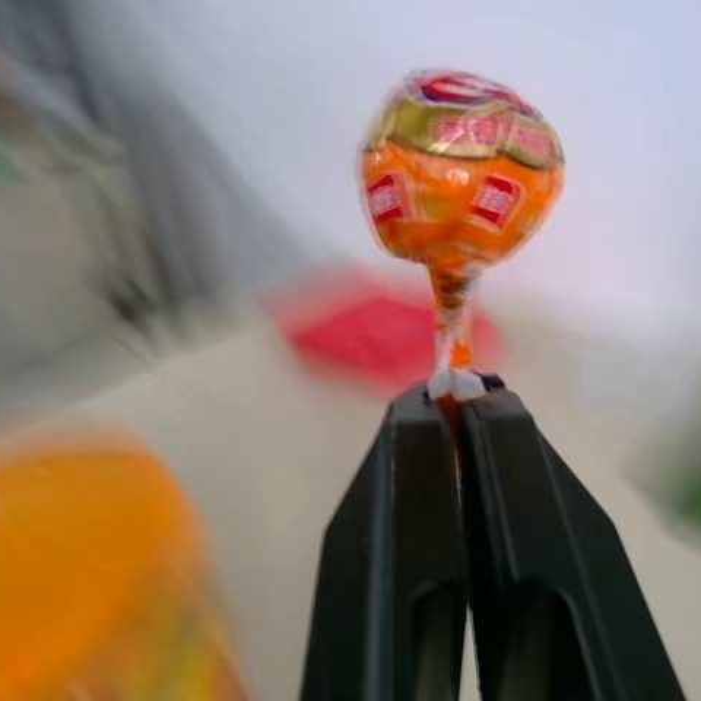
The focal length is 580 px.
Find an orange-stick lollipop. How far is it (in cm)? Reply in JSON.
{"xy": [462, 162], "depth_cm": 9.6}
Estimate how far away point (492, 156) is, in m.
0.097
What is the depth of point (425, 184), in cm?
9.7
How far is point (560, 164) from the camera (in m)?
0.108
